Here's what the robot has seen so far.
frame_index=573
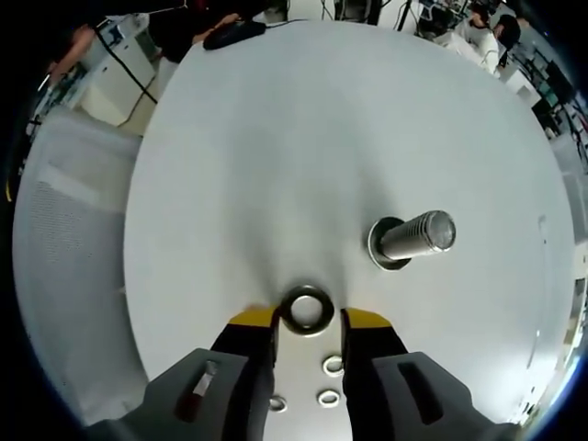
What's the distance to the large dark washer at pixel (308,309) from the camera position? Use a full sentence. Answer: In this image, the depth of the large dark washer at pixel (308,309) is roughly 12.2 cm.
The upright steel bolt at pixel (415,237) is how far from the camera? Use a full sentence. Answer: Relative to the camera, the upright steel bolt at pixel (415,237) sits at a depth of 7.5 cm.
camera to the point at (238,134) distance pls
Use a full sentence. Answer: Relative to the camera, the point at (238,134) sits at a depth of 15.2 cm.
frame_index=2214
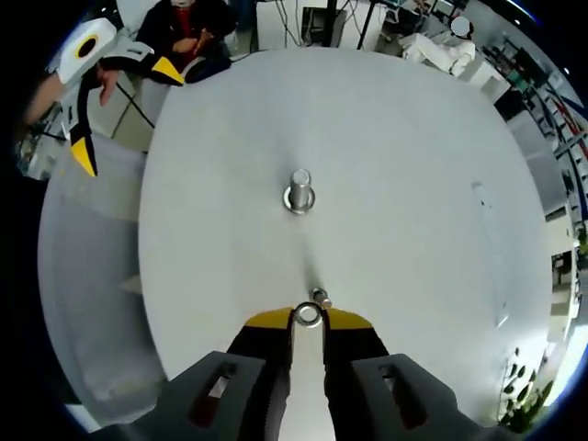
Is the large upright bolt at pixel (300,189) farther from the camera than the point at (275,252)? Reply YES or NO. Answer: NO
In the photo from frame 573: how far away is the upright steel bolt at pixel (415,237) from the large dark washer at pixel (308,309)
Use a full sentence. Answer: The real-world distance between the large dark washer at pixel (308,309) and the upright steel bolt at pixel (415,237) is approximately 8.3 cm.
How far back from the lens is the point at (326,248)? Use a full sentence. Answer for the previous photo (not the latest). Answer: The image puts the point at (326,248) at a depth of 13.1 cm.
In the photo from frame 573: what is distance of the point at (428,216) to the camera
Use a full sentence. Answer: Measured from the camera, the point at (428,216) is 6.9 cm away.
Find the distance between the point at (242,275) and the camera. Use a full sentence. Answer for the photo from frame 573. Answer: The point at (242,275) has a depth from the camera of 12.8 cm.
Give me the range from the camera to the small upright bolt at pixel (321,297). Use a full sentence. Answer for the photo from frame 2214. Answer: From where the picture was taken, the small upright bolt at pixel (321,297) is about 19.4 cm away.
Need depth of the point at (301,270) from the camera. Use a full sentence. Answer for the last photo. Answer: The range from the camera to the point at (301,270) is 21.1 cm.
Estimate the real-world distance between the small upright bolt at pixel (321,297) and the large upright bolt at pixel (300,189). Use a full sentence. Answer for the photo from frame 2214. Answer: The distance of the small upright bolt at pixel (321,297) from the large upright bolt at pixel (300,189) is about 11.1 cm.
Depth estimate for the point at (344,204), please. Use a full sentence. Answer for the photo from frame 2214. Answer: Looking through the camera, the point at (344,204) is about 23.3 cm away.
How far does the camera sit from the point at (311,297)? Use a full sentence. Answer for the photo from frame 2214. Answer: From where the picture was taken, the point at (311,297) is about 20.4 cm away.
